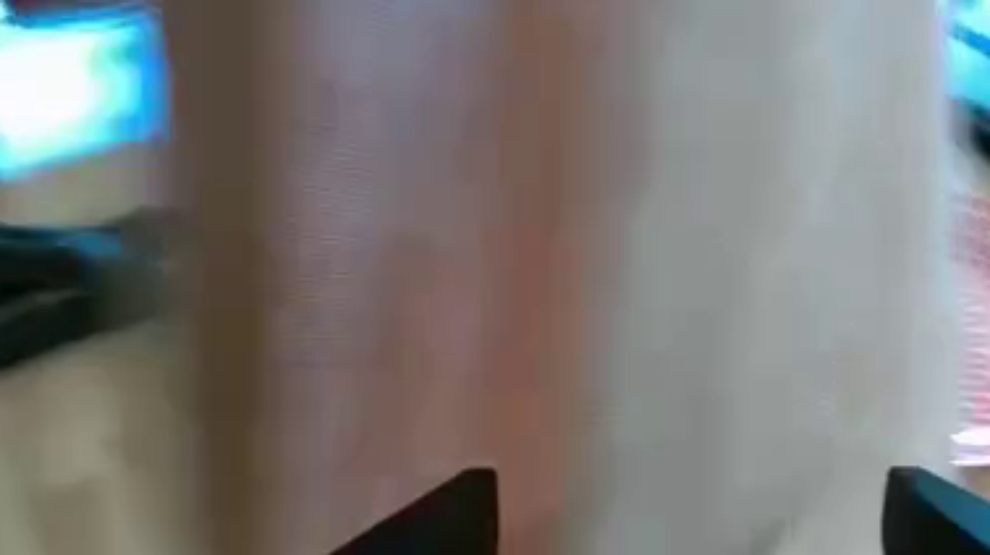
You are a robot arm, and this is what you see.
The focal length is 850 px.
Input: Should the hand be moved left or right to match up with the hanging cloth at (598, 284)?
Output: left
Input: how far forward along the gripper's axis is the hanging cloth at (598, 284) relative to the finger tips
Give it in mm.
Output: ~34 mm
